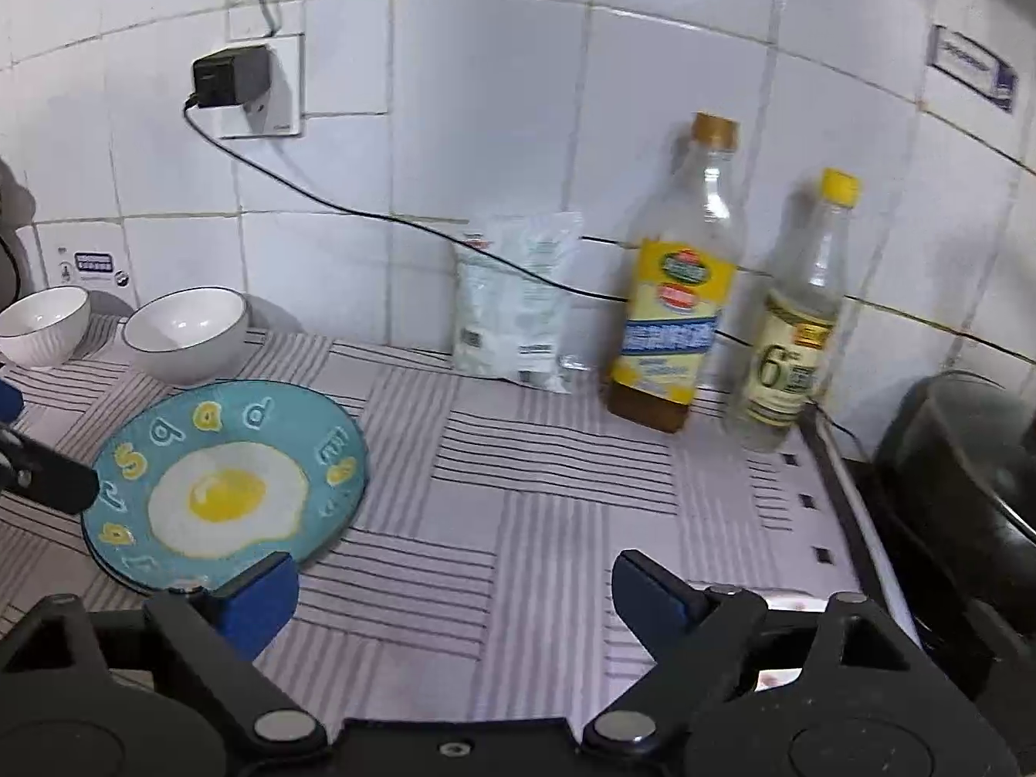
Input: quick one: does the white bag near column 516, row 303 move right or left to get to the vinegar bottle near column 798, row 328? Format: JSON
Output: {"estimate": "right"}
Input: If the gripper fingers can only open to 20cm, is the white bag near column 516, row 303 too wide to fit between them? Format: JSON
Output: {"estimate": false}
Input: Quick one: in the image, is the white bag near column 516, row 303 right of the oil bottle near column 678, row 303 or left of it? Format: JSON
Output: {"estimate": "left"}
